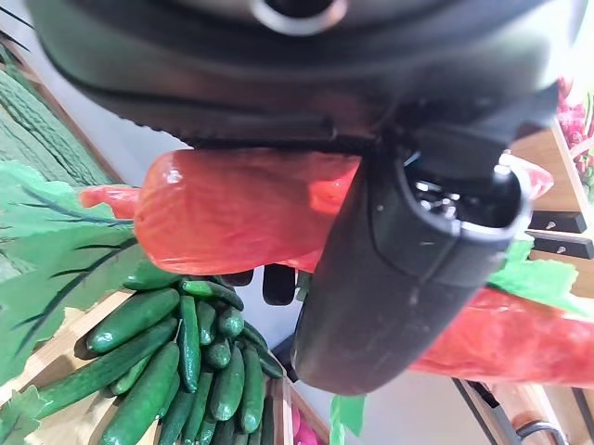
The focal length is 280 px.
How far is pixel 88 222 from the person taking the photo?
0.338 ft

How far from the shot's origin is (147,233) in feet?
0.281

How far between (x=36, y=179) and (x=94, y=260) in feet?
0.130

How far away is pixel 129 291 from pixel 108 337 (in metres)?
0.084

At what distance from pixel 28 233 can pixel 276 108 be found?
0.102 metres

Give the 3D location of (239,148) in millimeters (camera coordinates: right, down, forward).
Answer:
(-19, -22, 74)

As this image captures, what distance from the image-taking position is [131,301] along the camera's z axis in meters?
0.411

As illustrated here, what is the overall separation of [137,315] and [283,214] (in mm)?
417

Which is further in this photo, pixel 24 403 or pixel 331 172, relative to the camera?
pixel 24 403

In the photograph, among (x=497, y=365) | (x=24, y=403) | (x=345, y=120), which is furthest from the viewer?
(x=24, y=403)

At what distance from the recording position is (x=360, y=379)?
80 millimetres

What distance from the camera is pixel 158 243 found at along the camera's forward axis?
8.5 cm

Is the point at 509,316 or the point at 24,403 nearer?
the point at 509,316

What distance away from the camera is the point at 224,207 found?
3.07 inches

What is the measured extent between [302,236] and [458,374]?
76 millimetres

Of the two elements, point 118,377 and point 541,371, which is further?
point 118,377

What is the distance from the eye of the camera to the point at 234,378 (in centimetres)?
49.4

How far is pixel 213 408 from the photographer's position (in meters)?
0.440

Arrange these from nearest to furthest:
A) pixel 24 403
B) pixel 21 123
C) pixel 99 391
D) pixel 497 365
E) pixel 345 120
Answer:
1. pixel 345 120
2. pixel 497 365
3. pixel 24 403
4. pixel 99 391
5. pixel 21 123

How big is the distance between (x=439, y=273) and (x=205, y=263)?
6.4cm

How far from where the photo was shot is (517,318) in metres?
0.098

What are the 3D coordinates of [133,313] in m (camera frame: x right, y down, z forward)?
(-0.250, 0.113, 0.397)

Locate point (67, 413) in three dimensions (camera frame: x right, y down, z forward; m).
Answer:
(-0.256, 0.188, 0.292)
